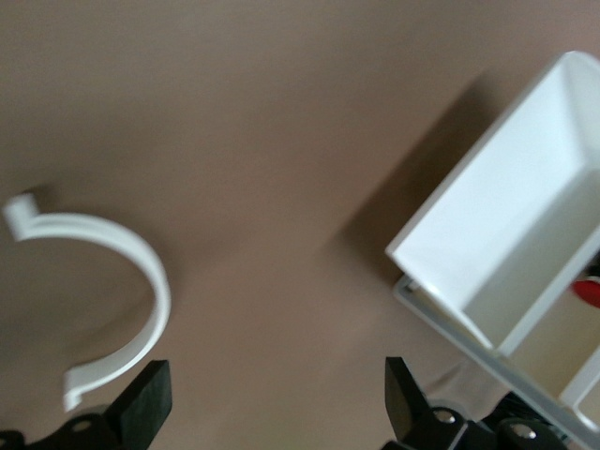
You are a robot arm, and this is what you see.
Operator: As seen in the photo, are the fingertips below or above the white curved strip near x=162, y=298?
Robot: below
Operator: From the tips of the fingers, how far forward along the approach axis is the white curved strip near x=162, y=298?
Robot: 16.4cm
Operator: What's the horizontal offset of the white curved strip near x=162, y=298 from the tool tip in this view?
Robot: left 11.8cm
